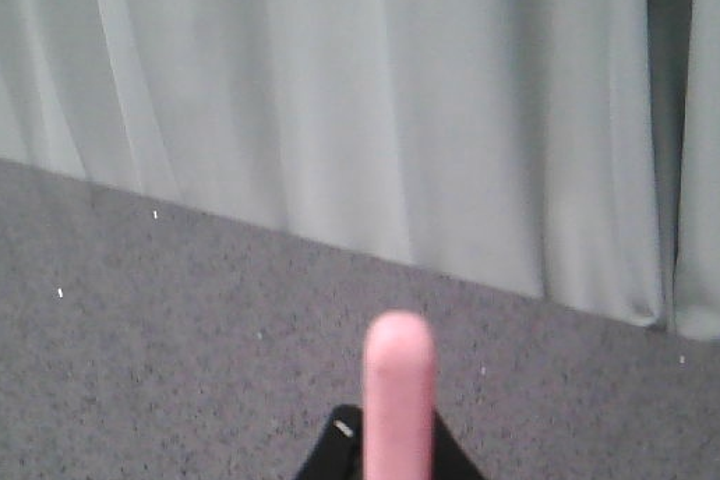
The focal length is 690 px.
> I need the distance between the fingertips and the pale pink chopstick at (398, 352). No need to be exact.
5 cm.
